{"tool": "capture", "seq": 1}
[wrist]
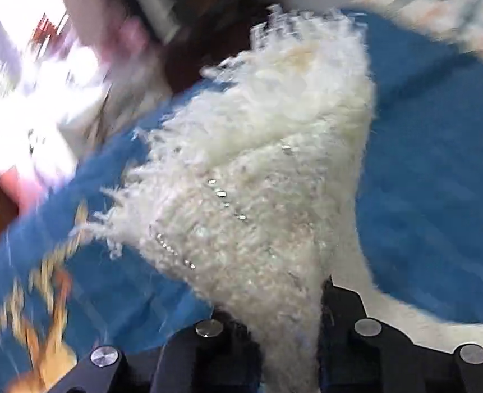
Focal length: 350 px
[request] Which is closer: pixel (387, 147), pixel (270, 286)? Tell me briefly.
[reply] The nearer one is pixel (270, 286).
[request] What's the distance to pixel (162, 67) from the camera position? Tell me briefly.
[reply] 130.1 cm or so.
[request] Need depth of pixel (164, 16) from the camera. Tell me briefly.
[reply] 100.2 cm.
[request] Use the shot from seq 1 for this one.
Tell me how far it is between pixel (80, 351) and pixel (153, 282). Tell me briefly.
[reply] ~10.4 cm
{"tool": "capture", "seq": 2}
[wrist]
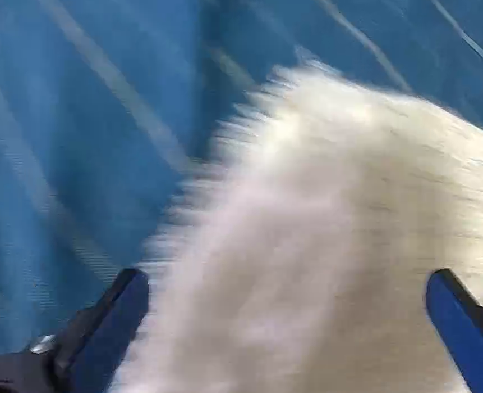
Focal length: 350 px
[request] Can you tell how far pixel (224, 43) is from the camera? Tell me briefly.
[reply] Its depth is about 14.5 cm.
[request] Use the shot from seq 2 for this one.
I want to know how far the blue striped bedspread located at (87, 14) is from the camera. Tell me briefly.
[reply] Looks like 14.3 cm.
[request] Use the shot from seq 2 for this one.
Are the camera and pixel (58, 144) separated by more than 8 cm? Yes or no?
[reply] yes
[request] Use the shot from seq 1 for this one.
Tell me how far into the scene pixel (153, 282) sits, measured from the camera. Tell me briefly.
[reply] 31.2 cm, roughly.
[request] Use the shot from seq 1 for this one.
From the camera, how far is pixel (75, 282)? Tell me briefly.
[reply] Looks like 32.2 cm.
